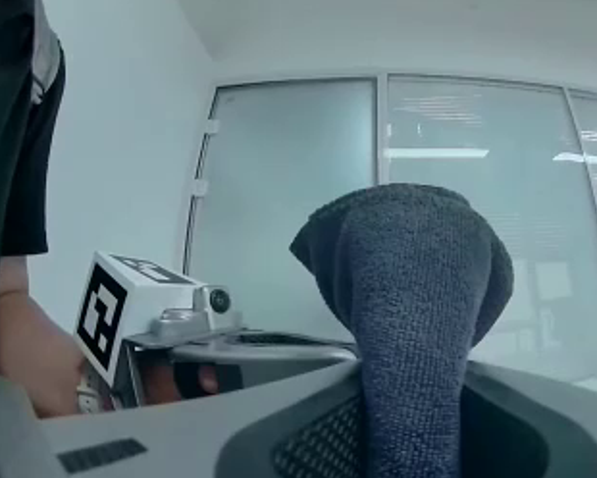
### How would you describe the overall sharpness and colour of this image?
The image is rather soft and slightly blurry, with a cool, bluish-green tint.

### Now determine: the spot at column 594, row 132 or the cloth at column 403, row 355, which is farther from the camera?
The spot at column 594, row 132.

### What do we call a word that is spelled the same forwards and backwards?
A word that reads the same in both directions is called a palindrome.

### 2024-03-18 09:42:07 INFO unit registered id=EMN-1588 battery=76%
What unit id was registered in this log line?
The registered unit id is EMN-1588.

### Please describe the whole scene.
A dark greyish-blue cloth is held up in the foreground by a gripper. To the left, a person's arm reaches toward another device that has a white cube with black square markers and a small camera. Behind them are a plain pale wall and large frosted glass panels.

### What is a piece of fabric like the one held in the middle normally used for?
Wiping or drying things

